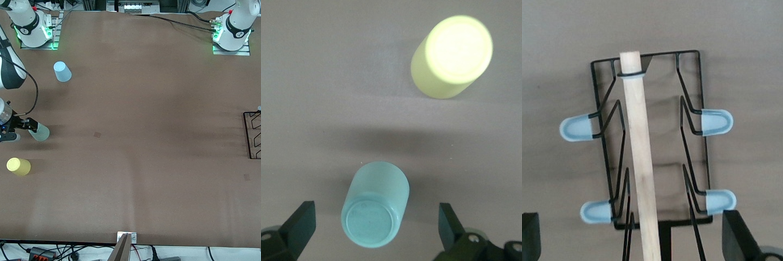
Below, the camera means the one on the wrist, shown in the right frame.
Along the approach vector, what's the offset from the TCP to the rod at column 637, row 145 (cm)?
5.9

